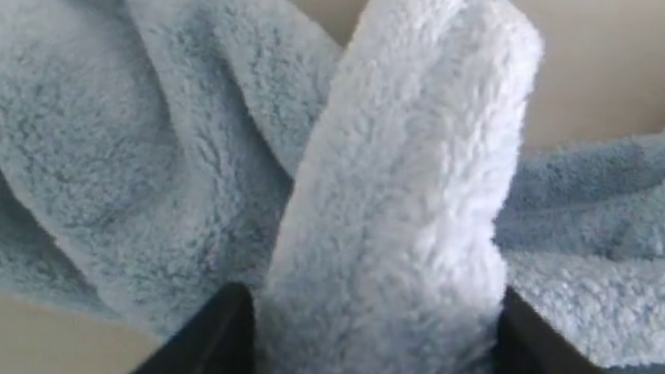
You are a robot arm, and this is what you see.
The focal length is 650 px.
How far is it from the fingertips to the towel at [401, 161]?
Estimated at 3.6 centimeters.
